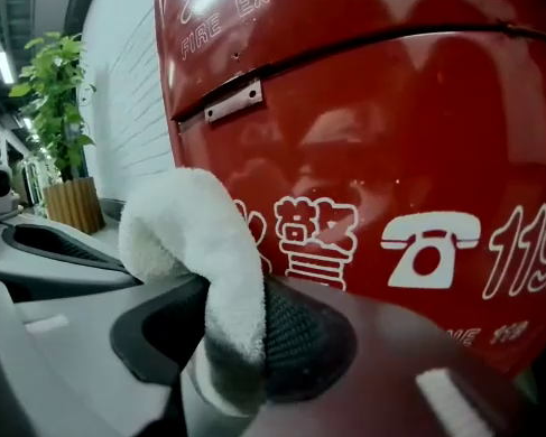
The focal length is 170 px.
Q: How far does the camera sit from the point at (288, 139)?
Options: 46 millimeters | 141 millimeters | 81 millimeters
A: 81 millimeters
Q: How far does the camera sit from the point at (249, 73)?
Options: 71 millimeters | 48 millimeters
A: 71 millimeters
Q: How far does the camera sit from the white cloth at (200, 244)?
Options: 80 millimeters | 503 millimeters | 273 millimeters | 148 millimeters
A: 80 millimeters
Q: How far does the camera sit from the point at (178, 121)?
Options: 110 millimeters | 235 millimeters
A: 110 millimeters
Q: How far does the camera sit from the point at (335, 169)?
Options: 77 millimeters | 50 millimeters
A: 77 millimeters
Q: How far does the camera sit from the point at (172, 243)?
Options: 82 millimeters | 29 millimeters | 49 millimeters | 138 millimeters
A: 82 millimeters
